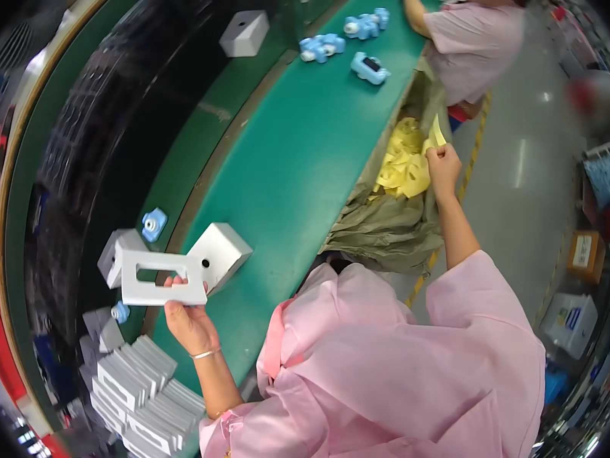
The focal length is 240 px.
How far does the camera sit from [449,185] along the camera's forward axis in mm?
376

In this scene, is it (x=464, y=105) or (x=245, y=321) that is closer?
(x=245, y=321)

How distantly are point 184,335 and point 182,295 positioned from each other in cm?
6.3

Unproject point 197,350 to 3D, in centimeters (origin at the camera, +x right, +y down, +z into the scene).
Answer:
(-16.9, 18.9, 30.1)

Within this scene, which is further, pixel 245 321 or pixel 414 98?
pixel 414 98

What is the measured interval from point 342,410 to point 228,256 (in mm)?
352

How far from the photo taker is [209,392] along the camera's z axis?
0.970 ft

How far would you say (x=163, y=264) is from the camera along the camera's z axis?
33.0 cm

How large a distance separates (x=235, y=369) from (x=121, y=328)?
0.42m

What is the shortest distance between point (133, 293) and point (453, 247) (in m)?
0.53

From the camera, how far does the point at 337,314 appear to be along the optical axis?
0.35 meters

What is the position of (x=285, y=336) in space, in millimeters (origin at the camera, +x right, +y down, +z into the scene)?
(-31, 173, 348)

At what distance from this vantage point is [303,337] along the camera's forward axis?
330 mm

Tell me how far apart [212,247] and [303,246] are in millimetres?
195

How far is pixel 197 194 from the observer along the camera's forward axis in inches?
21.42

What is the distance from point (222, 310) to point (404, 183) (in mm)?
696

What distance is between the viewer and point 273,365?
1.062 ft

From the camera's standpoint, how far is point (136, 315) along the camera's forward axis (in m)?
0.56

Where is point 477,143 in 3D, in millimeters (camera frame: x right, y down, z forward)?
(1174, -585, 1199)

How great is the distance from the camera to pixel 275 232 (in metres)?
0.52
